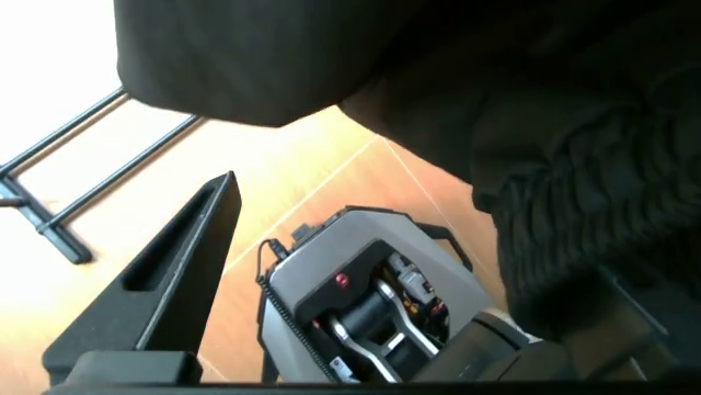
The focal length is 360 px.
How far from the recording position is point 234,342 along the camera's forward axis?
1.025 meters

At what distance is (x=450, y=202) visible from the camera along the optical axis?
1.204 m

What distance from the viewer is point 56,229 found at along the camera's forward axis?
88.8cm

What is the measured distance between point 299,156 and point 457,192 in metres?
0.543

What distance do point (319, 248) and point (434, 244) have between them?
30.2 centimetres

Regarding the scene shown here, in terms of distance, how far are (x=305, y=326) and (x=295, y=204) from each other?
0.366 m

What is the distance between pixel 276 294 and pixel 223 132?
489 mm

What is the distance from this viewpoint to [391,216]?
89.9cm

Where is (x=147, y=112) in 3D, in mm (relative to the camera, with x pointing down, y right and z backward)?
(-230, -538, -954)

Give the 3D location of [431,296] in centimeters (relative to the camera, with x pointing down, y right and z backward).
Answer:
(27.9, 23.5, -101.4)

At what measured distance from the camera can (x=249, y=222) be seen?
1.032m

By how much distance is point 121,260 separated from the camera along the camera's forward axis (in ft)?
3.091

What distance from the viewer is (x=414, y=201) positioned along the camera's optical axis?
1170 mm

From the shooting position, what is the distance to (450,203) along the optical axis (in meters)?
1.204

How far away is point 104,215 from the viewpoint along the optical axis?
933 millimetres

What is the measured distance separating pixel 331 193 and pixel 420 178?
0.990 ft

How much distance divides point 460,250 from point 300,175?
0.518m

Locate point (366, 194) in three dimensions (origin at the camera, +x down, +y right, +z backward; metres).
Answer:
(-0.011, 0.058, -1.128)
